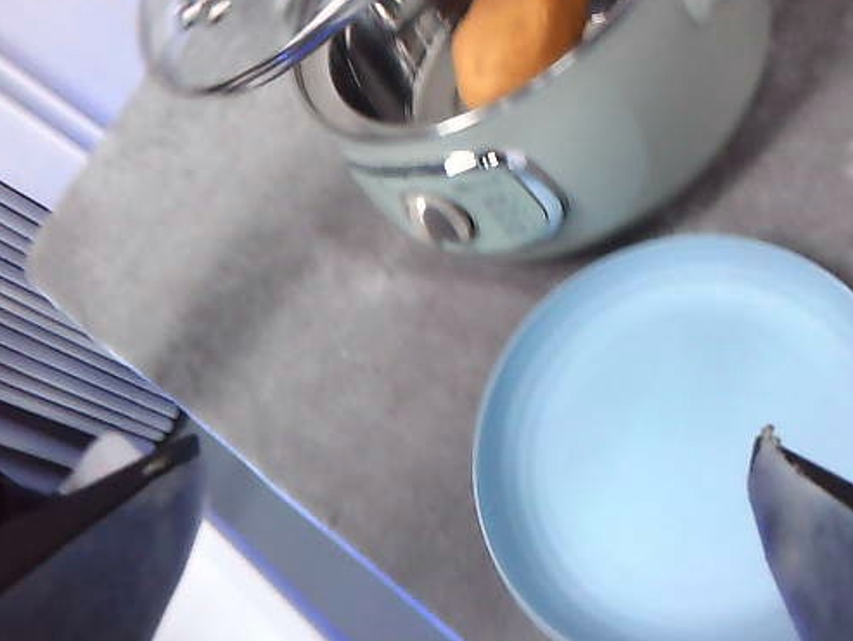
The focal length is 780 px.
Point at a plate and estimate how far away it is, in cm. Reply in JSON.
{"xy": [703, 447], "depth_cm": 36.0}
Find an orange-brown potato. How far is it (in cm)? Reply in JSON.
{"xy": [519, 30], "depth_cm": 40.6}
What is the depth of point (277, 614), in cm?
45.4
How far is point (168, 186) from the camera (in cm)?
72.2
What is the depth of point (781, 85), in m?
0.431
